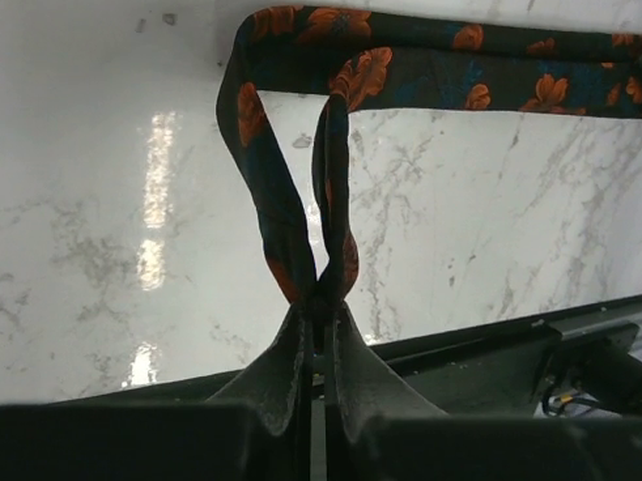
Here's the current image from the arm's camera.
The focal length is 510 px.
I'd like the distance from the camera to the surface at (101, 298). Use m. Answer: Estimated at 0.239 m.
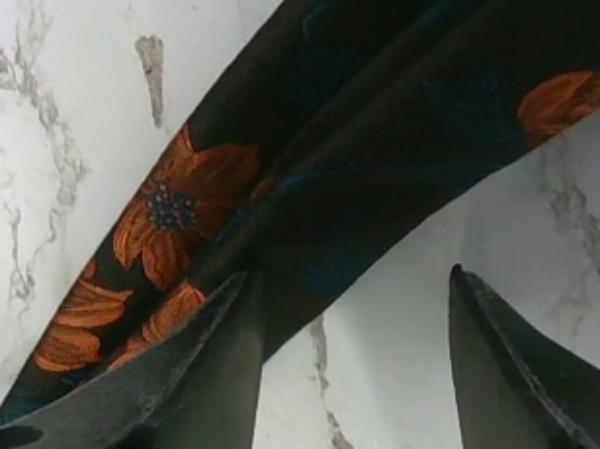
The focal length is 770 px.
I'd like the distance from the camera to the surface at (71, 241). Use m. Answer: Estimated at 0.199 m.
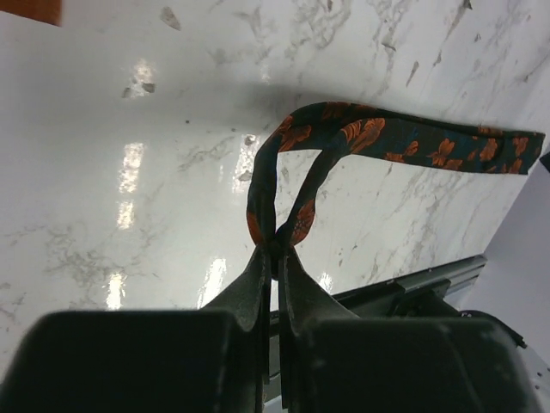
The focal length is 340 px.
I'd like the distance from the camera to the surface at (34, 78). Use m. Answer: Estimated at 0.139 m.
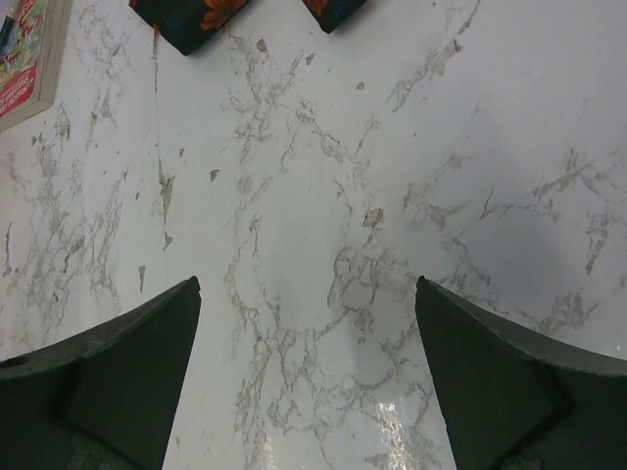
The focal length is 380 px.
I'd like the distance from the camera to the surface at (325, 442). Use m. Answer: Estimated at 0.193 m.
